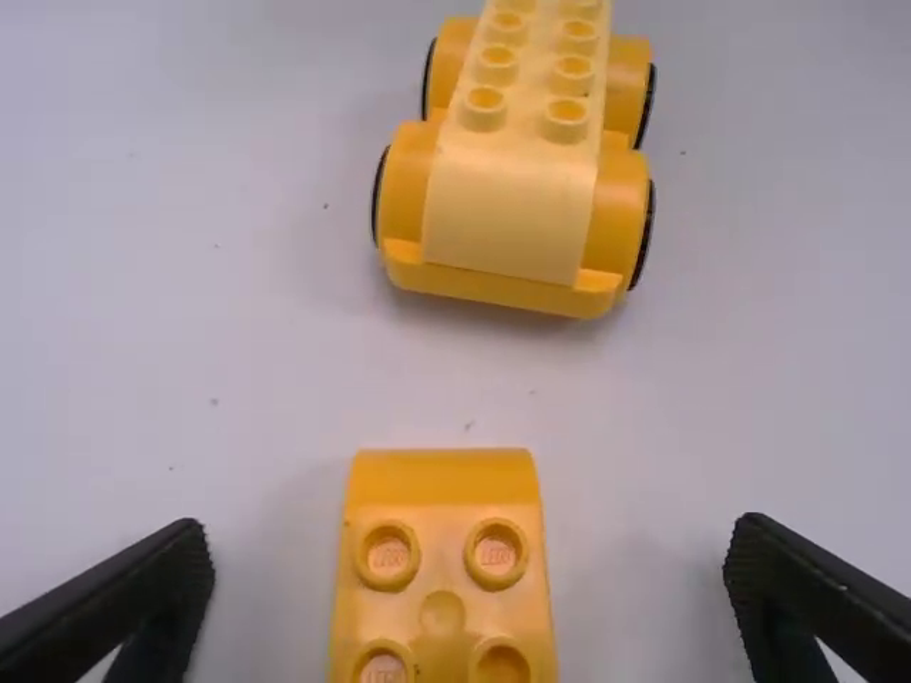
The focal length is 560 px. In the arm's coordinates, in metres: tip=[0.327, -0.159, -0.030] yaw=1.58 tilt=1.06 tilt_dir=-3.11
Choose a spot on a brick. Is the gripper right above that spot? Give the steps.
Brick: pixel (440, 568)
Spot straight below the gripper: (470, 548)
Error right in the picture: about -0.004 m
Error up in the picture: about -0.006 m
Picture right, in the arm's axes = (cos(yaw), sin(yaw)) = (cos(1.58), sin(1.58)) = (-0.009, 1.000)
Picture up, in the arm's axes = (-sin(yaw), cos(yaw)) = (-1.000, -0.009)
Move = error right * picture right + error up * picture up = -0.004 * (-0.009, 1.000) + (-0.006) * (-1.000, -0.009) = (0.006, -0.004) m
New position = tip + move = (0.327, -0.159) + (0.006, -0.004) = (0.333, -0.163) m
Distance to move = sqrt(0.006^2 + (-0.004)^2) = 0.007 m
Lined up (within 0.02 m)? 0.007 < 0.02, so yes
